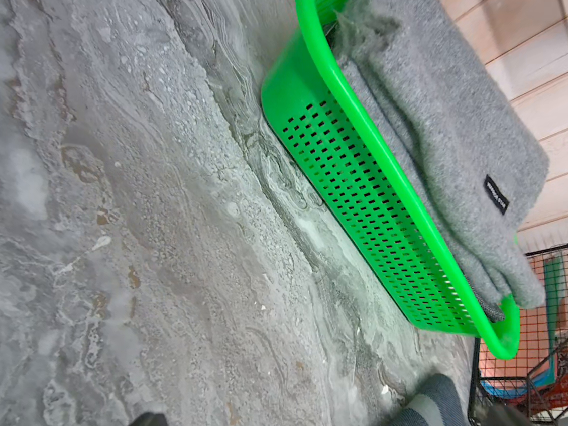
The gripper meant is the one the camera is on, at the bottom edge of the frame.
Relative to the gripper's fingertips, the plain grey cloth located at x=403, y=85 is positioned 0.05m right, 0.07m up and 0.16m forward.
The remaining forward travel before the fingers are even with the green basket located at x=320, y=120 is 0.20m.
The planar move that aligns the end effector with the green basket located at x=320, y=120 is 0.01m left and 0.04m up.
